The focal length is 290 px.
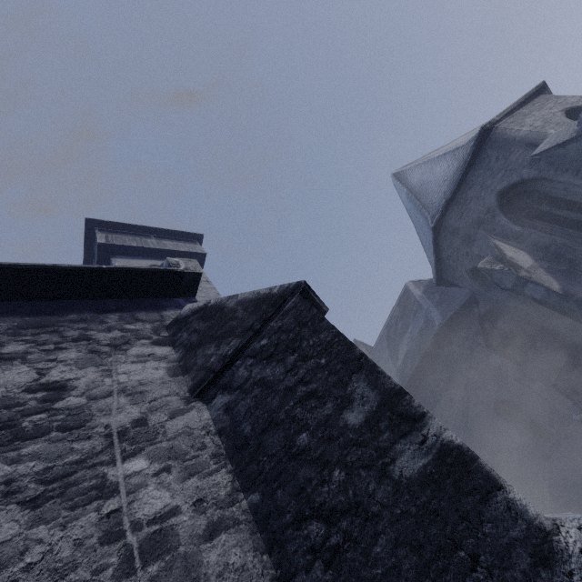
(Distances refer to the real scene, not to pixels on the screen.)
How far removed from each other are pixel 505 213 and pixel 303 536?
909 cm

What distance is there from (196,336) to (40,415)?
1542 mm

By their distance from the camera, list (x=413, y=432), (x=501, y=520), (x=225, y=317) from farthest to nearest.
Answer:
(x=225, y=317) > (x=413, y=432) > (x=501, y=520)

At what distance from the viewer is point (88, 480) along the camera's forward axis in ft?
7.15

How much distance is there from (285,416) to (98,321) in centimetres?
279

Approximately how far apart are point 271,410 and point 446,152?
1073 cm

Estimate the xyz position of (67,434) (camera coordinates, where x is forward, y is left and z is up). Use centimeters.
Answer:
(242, 186, -119)

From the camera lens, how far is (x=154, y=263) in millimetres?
10781

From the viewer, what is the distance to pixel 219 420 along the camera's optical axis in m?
2.89

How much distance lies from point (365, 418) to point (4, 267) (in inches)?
164

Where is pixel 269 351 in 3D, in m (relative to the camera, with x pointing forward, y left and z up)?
(2.93, 0.22, -0.61)

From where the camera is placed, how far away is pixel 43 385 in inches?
108

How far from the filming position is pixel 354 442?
2.15m

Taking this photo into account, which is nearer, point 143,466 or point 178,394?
point 143,466

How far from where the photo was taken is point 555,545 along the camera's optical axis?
4.86 ft

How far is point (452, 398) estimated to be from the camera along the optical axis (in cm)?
1306

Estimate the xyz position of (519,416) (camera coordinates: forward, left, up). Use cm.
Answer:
(1129, -887, -489)

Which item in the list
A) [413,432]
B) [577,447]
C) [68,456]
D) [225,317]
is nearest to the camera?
[413,432]

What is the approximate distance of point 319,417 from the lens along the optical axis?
7.73ft

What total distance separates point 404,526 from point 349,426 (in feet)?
2.13

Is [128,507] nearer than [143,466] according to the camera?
Yes

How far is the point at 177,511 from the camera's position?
2174 mm

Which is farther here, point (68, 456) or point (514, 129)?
point (514, 129)
